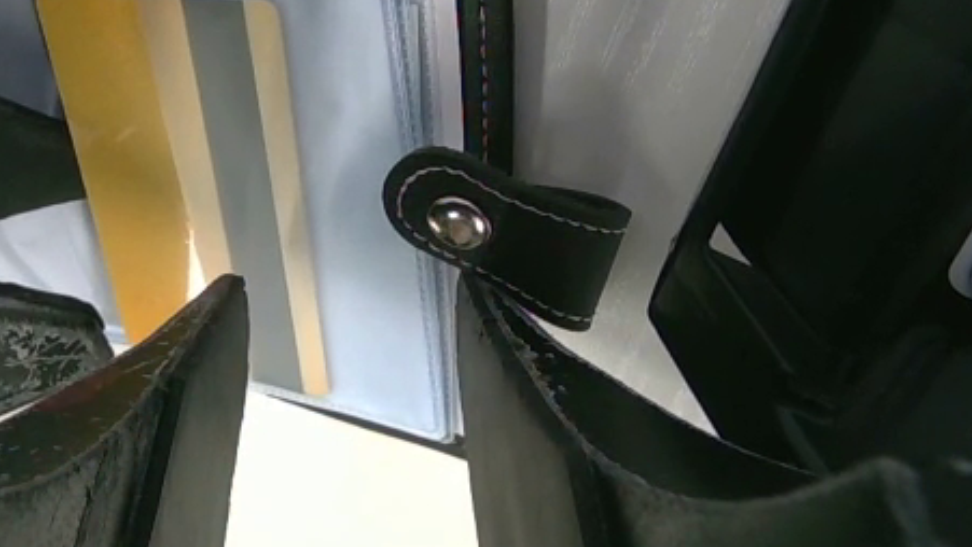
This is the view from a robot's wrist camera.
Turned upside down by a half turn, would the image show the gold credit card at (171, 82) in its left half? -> no
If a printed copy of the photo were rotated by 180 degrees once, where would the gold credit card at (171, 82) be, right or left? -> right
